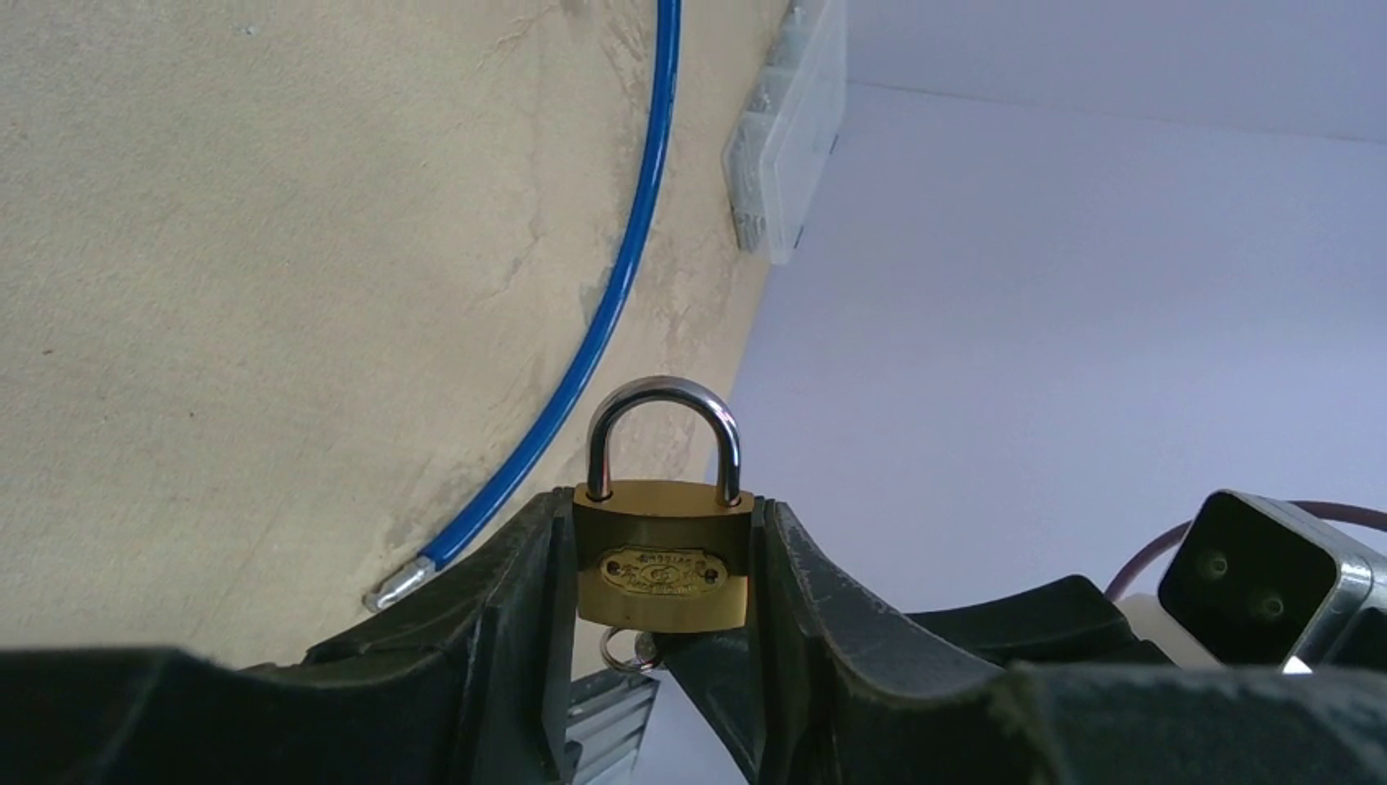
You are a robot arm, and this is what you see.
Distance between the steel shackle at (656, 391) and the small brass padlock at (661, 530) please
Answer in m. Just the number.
0.026

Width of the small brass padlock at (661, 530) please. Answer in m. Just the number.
0.034

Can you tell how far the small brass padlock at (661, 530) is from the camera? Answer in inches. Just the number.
5.2

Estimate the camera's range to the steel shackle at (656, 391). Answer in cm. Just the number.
13.1

